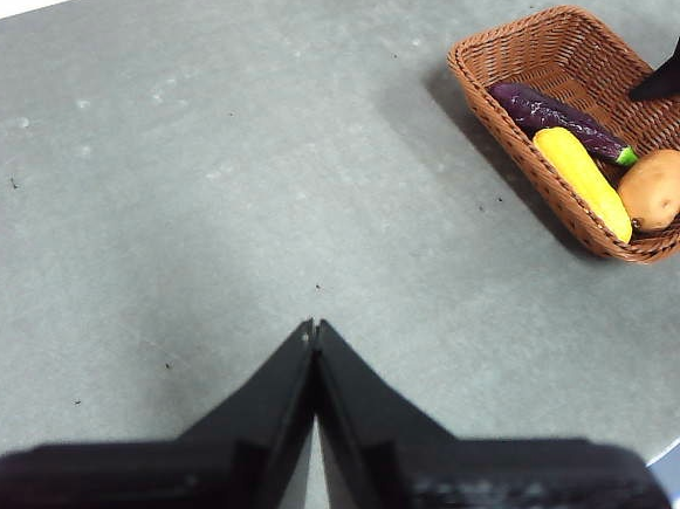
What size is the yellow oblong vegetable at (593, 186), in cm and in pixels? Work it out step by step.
Actual size ≈ 12.6 cm
Opposite edges: (545, 129), (631, 231)
Apparent size = sqrt((631 - 545)^2 + (231 - 129)^2) = 133 px
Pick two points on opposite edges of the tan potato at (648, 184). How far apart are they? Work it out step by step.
Actual size ≈ 7.7 cm
Opposite edges: (648, 153), (648, 231)
Apparent size = 231 - 153 = 78 px
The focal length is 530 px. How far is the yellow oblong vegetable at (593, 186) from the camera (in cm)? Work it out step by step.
Depth = focal length * actual size / apparent size = 530 * 12.6 / 133 = 50.2 cm
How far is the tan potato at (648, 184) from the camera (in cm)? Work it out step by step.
Depth = focal length * actual size / apparent size = 530 * 7.7 / 78 = 52.3 cm
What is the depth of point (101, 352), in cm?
44.6
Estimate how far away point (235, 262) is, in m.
0.50
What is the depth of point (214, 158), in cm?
56.5
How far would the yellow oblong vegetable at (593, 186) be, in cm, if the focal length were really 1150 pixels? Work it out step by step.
Depth = focal length * actual size / apparent size = 1150 * 12.6 / 133 = 108.9 cm
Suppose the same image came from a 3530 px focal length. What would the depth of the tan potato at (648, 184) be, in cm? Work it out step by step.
Depth = focal length * actual size / apparent size = 3530 * 7.7 / 78 = 348.5 cm
